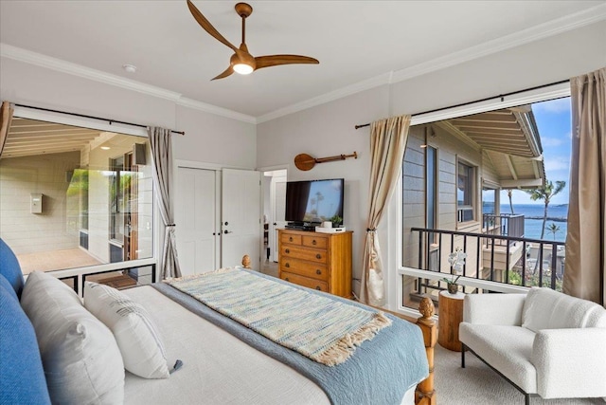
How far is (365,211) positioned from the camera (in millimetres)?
3889

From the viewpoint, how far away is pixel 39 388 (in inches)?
26.7

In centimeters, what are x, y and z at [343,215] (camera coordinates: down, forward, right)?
(18, 405, 56)

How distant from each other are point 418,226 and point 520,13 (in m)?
2.39

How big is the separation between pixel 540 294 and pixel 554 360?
68 cm

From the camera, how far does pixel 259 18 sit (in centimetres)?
254

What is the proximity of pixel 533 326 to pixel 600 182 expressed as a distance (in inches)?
49.0

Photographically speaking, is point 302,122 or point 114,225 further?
point 302,122

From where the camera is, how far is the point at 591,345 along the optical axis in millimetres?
1797

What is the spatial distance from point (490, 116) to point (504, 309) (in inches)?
82.6

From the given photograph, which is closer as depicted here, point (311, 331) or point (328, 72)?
point (311, 331)

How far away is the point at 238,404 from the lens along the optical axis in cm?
101

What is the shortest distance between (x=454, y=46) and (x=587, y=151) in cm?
152

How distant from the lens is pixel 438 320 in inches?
116

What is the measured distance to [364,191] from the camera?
154 inches

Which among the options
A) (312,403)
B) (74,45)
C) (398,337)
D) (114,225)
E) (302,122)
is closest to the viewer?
(312,403)

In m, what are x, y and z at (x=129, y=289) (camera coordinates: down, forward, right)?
(0.69, 2.32, -1.37)

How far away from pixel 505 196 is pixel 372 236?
4.95ft

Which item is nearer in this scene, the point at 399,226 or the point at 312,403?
the point at 312,403

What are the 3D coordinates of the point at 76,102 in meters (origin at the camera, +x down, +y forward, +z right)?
(-1.18, 3.49, -2.70)

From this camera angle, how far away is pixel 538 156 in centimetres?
294

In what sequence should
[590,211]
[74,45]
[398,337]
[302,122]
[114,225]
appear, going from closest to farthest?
[398,337]
[590,211]
[74,45]
[114,225]
[302,122]

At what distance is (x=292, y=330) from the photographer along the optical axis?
1547 millimetres
